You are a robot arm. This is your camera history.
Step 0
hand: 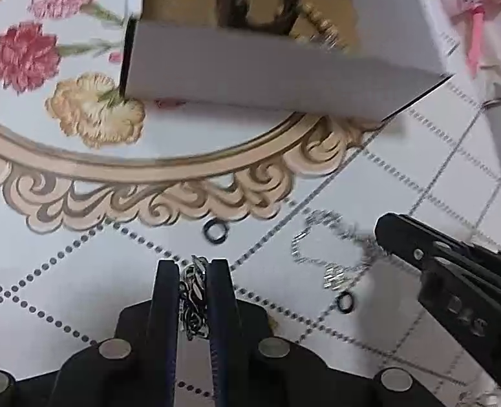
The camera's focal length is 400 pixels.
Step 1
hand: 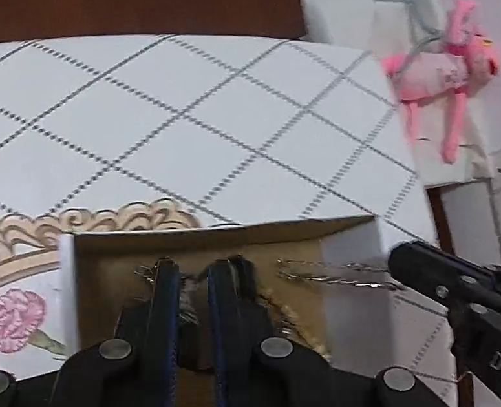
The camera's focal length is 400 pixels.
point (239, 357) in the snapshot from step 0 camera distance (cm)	8
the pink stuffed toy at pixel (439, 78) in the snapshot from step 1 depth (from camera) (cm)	68
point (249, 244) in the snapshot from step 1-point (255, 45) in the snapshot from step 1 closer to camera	point (249, 244) in the snapshot from step 1
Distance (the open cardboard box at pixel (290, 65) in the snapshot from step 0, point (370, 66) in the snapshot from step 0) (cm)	4
